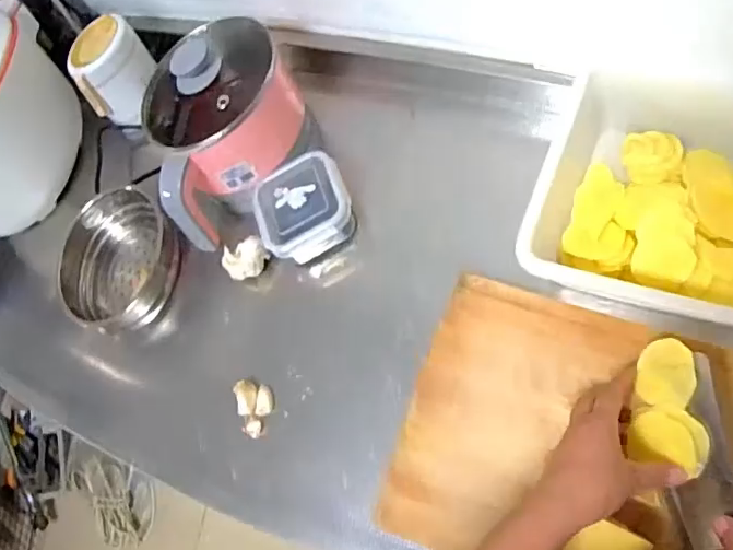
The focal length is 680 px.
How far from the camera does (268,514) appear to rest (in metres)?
0.643

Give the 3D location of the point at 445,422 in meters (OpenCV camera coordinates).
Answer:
(0.068, 0.133, 0.602)

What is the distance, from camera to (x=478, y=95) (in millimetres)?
741

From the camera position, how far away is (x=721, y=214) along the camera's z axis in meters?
0.572

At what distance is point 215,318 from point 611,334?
1.419ft

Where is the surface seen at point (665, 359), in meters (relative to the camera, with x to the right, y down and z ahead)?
(0.243, 0.072, 0.512)

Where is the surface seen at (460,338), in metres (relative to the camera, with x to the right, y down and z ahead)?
(0.086, 0.058, 0.615)

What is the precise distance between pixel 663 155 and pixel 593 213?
9.7 cm

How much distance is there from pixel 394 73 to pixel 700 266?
0.421m

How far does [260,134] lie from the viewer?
0.735m

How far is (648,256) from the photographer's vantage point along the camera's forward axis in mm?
575

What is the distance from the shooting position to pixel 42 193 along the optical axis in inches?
33.20

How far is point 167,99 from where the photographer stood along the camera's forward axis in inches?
29.02

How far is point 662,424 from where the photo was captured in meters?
0.505

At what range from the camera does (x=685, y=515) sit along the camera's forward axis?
18.93 inches
